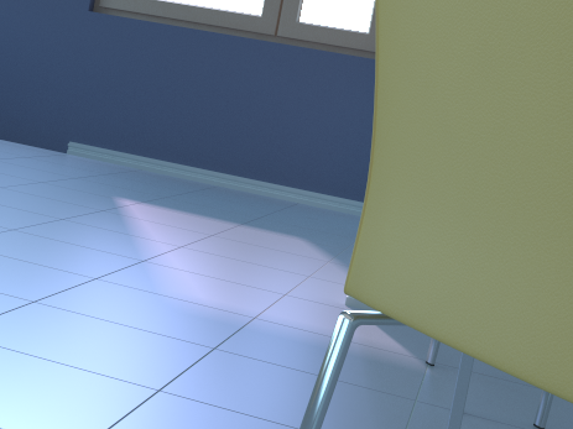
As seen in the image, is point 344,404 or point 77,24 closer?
point 344,404

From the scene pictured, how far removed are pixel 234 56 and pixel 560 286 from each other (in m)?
4.36

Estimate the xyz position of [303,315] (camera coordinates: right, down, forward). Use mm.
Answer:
(38, 237, 2637)

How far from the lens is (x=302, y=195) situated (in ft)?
16.8

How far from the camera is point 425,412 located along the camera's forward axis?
6.65 feet

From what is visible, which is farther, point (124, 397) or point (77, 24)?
point (77, 24)

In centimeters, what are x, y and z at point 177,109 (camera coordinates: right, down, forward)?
(-52, -50, 521)

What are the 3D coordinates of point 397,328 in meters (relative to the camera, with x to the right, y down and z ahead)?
(0.26, 0.27, 2.72)

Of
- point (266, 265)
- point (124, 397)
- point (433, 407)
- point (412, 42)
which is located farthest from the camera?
point (266, 265)

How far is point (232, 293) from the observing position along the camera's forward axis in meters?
2.72

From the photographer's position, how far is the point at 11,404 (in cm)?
159

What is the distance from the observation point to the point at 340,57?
5045 millimetres

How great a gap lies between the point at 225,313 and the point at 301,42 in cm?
285

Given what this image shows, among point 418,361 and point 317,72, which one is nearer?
point 418,361

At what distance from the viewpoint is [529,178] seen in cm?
90

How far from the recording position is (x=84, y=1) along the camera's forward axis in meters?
5.26

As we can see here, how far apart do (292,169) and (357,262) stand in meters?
4.02

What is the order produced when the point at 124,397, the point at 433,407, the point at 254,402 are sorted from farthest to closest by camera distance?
the point at 433,407 > the point at 254,402 > the point at 124,397

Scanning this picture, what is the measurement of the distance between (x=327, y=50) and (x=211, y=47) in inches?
21.5

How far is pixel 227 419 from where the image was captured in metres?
1.74

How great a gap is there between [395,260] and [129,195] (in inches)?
127

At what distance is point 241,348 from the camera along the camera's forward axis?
7.24 feet

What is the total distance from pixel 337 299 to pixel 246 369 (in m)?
0.89
